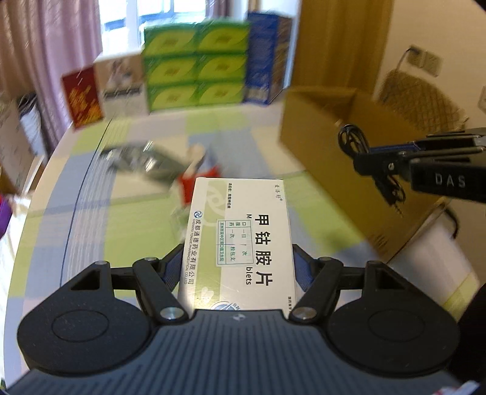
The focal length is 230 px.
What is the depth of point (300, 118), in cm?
39.1
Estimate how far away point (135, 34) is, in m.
1.182
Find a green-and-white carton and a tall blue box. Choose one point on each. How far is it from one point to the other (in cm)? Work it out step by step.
Green-and-white carton: pixel (238, 258), depth ~ 13.4 cm
Tall blue box: pixel (269, 40), depth ~ 49.9 cm
Gap across the image ~ 45.0 cm
Depth gap = 49.9 - 13.4 = 36.5 cm
Distance = sqrt(gap across the image**2 + depth gap**2) = sqrt(45.0**2 + 36.5**2) = 57.9 cm
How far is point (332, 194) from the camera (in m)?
0.366
